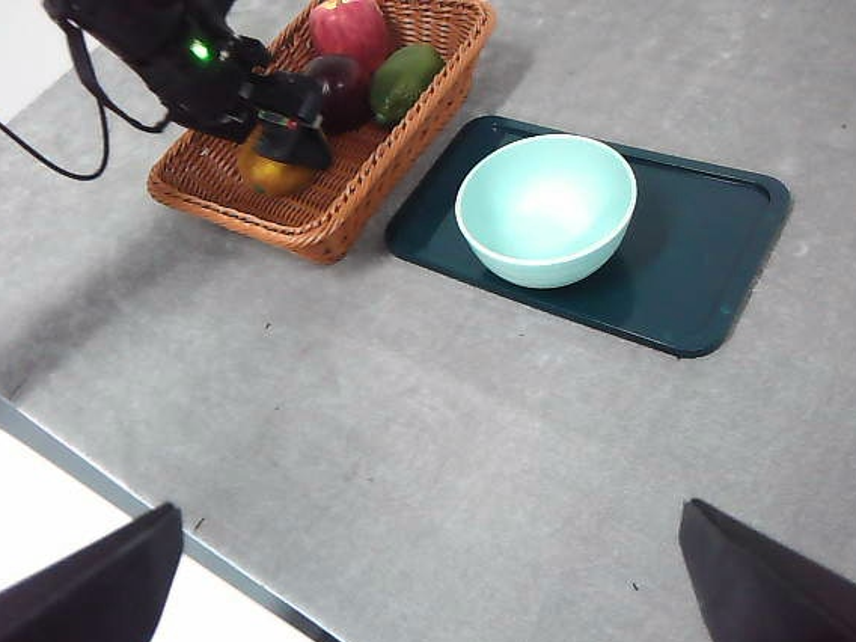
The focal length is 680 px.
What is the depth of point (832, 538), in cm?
36.1
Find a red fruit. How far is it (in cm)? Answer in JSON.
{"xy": [345, 29], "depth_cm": 59.1}
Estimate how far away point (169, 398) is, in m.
0.506
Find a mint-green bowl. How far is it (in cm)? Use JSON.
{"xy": [546, 207], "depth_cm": 50.7}
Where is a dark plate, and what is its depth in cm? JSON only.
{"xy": [690, 285], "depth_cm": 45.8}
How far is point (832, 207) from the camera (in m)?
0.471
